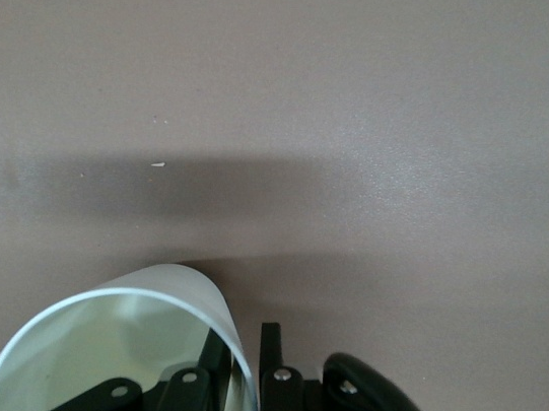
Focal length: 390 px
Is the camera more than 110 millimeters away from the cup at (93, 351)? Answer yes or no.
yes
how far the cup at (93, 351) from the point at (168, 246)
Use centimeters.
5.6 centimeters
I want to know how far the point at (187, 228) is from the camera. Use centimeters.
19.0 centimeters
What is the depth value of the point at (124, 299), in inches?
7.4 inches
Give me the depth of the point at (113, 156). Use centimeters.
19.0 centimeters
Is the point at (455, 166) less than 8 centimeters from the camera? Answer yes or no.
no
